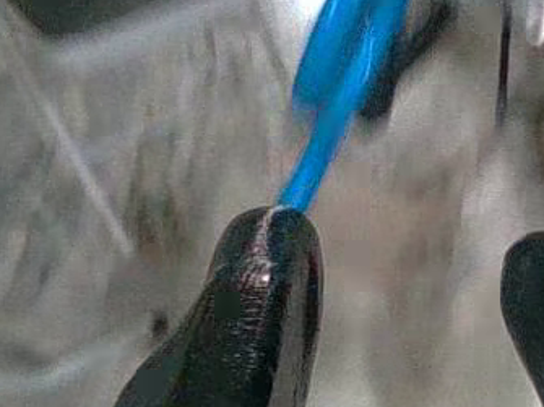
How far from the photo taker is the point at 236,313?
2.71 inches

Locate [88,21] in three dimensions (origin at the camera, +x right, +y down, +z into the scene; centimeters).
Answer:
(-26.6, -26.7, 102.0)

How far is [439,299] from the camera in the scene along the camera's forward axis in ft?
3.471

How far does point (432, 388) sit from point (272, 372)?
0.954 m

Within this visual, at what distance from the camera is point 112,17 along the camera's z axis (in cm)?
102.2

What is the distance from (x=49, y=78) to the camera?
110.7 centimetres

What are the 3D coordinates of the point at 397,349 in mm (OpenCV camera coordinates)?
(194, 229, 1005)

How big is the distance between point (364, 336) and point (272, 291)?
99.1 centimetres

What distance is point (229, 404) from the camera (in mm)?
60

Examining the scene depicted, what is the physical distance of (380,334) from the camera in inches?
40.48

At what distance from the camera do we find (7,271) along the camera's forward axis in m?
1.251

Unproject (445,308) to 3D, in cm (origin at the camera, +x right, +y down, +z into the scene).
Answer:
(28.3, 17.4, 104.3)

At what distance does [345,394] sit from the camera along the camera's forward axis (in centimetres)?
96.7

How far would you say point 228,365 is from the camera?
0.063 m
